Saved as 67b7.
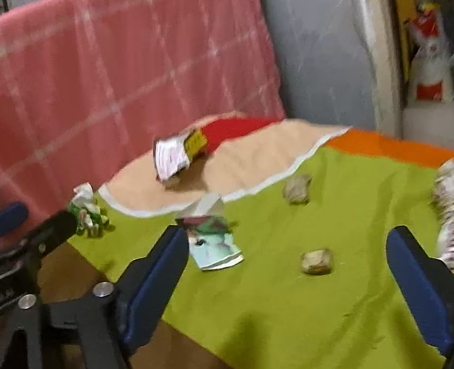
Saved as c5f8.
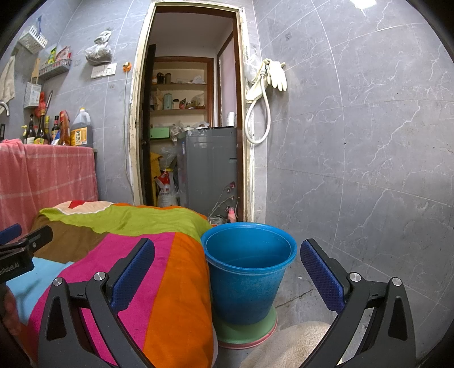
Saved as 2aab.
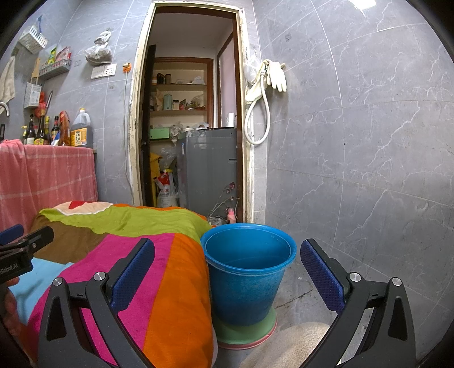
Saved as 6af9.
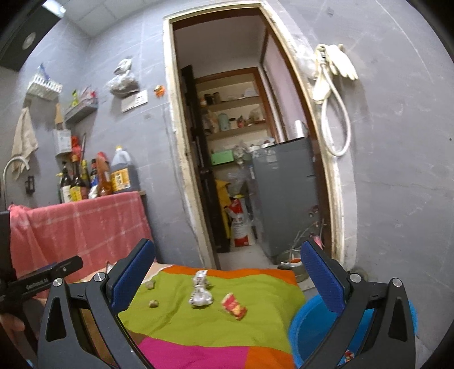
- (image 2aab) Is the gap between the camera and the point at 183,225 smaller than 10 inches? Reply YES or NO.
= NO
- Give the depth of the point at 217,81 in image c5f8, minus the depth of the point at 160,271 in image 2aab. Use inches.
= 68
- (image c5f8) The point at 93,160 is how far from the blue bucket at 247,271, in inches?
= 35
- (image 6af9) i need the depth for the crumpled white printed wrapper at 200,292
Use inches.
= 12
